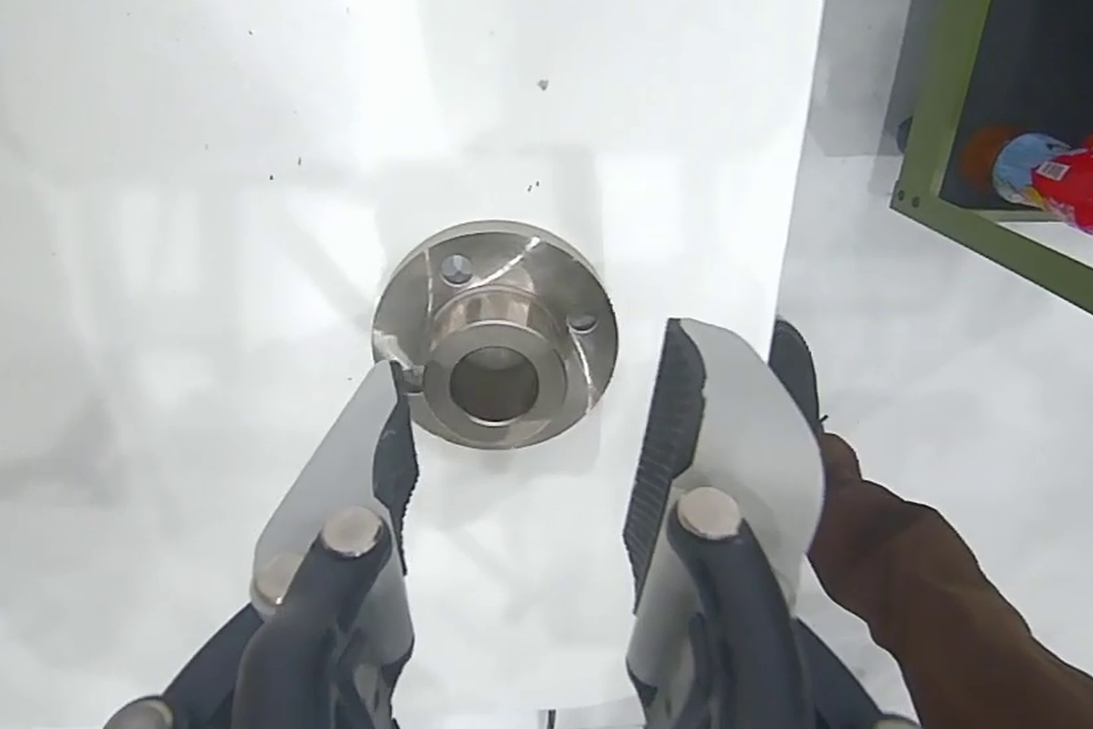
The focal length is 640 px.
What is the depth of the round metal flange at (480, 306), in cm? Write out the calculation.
True size ≈ 5.2 cm
Endpoints: (438, 234), (557, 435)
Apparent size = sqrt((557 - 438)^2 + (435 - 234)^2) = 234 px
Depth = focal length * true size / apparent size = 640 * 5.2 / 234 = 14.2 cm
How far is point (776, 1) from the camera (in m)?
0.122
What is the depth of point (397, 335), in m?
0.146
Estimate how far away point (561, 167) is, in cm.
13.7
